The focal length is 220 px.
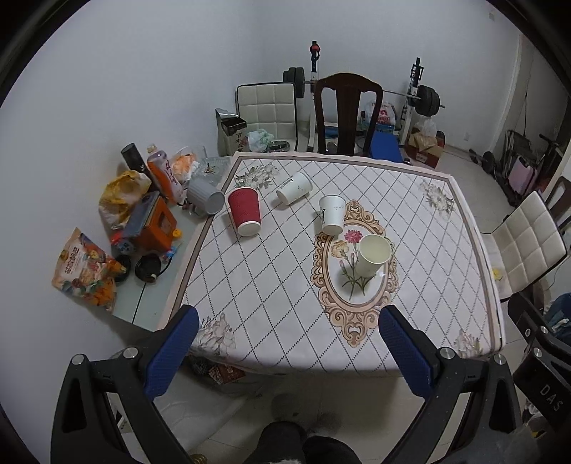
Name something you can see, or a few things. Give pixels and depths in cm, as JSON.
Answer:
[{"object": "cream paper cup", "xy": [372, 255], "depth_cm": 41.9}, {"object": "barbell rack", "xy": [414, 98], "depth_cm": 149.6}, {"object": "dark wooden chair", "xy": [347, 114], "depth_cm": 112.4}, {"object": "table", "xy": [250, 286], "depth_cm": 49.0}, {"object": "grey cup", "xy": [205, 196], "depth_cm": 56.9}, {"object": "white cup", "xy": [331, 214], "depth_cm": 52.5}]

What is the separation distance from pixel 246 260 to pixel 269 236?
0.09m

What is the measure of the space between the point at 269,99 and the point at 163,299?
132.3 cm

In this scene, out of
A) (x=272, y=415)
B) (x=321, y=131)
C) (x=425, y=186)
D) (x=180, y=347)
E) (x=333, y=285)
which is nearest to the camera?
(x=180, y=347)

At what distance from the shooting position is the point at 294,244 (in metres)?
0.55

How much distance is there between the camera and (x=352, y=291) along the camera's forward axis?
46.6 centimetres

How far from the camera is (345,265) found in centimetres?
50.5

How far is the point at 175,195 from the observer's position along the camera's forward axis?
2.116ft

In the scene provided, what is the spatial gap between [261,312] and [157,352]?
399 mm

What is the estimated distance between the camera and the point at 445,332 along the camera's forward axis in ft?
1.24

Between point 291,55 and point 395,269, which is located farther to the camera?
point 291,55

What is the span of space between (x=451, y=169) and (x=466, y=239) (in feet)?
6.55

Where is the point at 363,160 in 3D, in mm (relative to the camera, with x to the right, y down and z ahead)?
(282, -298, 738)

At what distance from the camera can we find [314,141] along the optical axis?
2105 mm

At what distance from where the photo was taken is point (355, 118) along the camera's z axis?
3.730ft

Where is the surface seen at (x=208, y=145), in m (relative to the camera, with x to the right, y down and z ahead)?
(-0.424, -0.513, 1.041)

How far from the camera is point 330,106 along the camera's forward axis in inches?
82.23

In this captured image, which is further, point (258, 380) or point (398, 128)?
point (398, 128)
